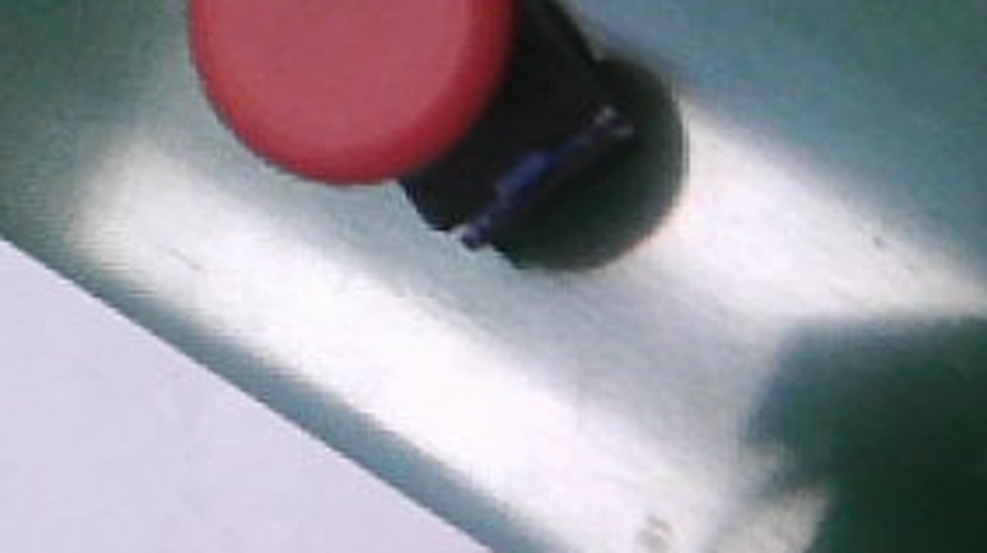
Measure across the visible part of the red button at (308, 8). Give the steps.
Real size ~ 3.6 cm
Edge pixels: (190, 8), (512, 8)
Size in pixels = 512 - 190 = 322 px
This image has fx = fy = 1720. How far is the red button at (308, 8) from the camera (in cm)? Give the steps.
Distance from the camera = focal length * real size / size in pixels = 1720 * 3.6 / 322 = 19.2 cm
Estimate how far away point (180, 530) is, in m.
0.35
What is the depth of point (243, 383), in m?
0.27
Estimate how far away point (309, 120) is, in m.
0.19
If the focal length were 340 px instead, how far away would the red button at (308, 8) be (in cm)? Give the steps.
Distance from the camera = focal length * real size / size in pixels = 340 * 3.6 / 322 = 3.8 cm
